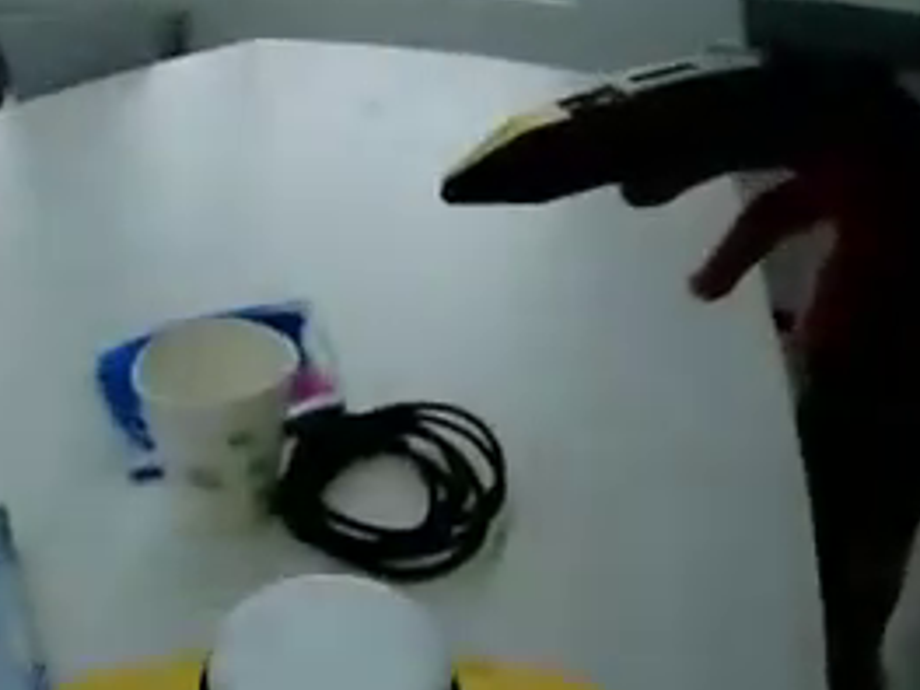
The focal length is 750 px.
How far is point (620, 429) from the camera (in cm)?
41.8
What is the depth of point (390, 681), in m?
0.083
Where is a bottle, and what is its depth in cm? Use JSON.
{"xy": [330, 667], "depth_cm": 8.5}
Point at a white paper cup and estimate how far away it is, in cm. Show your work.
Pixel: (211, 376)
Endpoints: (185, 522), (226, 316)
Apparent size = √((226 − 185)² + (522 − 316)²) = 210 px
Real size ≈ 10.0 cm
Distance = focal length × real size / apparent size = 750 × 10.0 / 210 = 35.7 cm
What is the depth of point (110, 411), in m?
0.411
